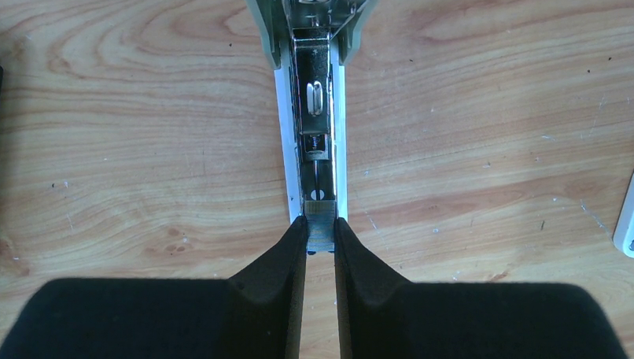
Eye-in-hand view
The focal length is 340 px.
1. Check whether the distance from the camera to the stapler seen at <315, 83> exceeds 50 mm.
yes
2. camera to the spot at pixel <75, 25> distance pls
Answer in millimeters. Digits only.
140
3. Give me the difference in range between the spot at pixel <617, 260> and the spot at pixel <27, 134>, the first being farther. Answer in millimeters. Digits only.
54
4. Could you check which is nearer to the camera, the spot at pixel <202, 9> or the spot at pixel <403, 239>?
spot at pixel <202, 9>
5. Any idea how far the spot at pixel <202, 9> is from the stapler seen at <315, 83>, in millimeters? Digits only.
61
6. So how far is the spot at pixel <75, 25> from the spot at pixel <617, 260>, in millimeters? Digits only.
322
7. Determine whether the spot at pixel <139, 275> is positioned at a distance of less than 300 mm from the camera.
yes
